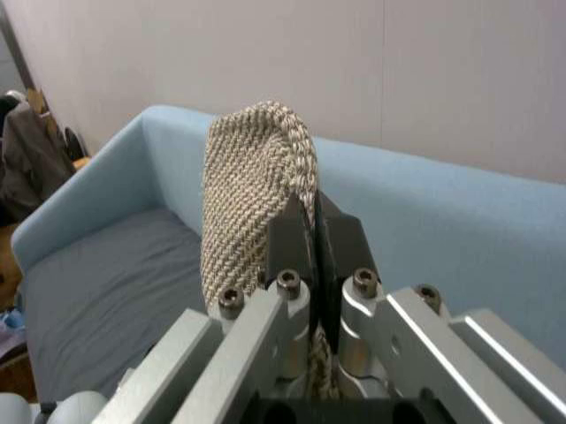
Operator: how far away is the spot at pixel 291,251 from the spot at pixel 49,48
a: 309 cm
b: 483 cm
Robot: a
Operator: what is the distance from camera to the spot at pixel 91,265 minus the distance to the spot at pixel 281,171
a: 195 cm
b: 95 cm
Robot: b
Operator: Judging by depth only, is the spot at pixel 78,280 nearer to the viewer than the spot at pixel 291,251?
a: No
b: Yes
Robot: a
